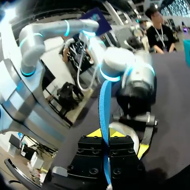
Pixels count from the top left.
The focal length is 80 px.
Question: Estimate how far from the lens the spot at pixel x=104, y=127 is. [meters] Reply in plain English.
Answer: The spot at pixel x=104, y=127 lies at roughly 0.088 m from the camera.

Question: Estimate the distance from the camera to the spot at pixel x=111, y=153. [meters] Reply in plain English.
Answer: In camera coordinates, the spot at pixel x=111, y=153 has a depth of 0.064 m.

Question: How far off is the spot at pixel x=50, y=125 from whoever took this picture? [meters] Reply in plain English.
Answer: The estimated depth of the spot at pixel x=50, y=125 from the camera is 0.583 m.

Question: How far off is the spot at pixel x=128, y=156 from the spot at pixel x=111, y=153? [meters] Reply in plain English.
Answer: The spot at pixel x=111, y=153 and the spot at pixel x=128, y=156 sit about 0.017 m from each other.

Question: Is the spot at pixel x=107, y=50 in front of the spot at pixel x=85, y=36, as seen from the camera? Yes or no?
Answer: Yes.

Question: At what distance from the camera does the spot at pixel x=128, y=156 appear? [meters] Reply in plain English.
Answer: From where the picture was taken, the spot at pixel x=128, y=156 is about 0.057 m away.

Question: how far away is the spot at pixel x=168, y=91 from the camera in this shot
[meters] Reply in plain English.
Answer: In this image, the depth of the spot at pixel x=168, y=91 is roughly 0.229 m.

